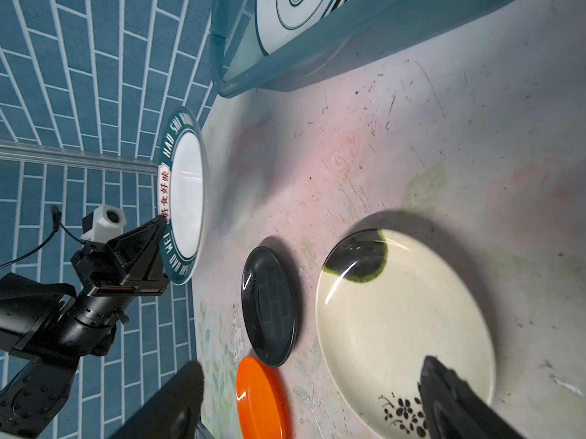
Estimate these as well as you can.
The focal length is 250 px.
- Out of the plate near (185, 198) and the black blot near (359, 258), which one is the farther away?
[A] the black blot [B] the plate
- B
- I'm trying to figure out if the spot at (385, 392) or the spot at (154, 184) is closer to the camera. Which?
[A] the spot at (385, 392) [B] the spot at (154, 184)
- A
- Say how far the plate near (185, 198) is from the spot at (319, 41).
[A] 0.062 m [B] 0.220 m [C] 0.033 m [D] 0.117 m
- B
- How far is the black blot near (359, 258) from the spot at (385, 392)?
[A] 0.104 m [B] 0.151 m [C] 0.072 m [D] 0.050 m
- A
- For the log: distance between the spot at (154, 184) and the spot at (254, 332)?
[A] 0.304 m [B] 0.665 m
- B
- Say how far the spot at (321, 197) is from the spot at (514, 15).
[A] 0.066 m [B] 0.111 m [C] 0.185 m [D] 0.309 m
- C
